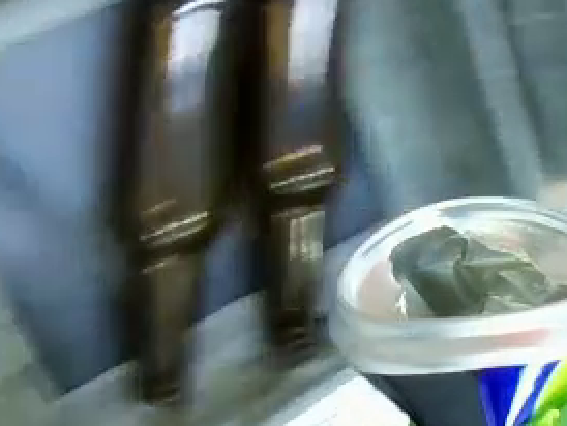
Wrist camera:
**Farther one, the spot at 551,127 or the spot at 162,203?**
The spot at 551,127

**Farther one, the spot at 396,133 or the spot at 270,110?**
The spot at 396,133

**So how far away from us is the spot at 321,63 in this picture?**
0.344 m

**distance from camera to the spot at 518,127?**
0.354 m

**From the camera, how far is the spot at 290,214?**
0.359 m

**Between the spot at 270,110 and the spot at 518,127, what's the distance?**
0.122 m

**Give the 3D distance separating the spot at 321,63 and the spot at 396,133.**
0.083 m

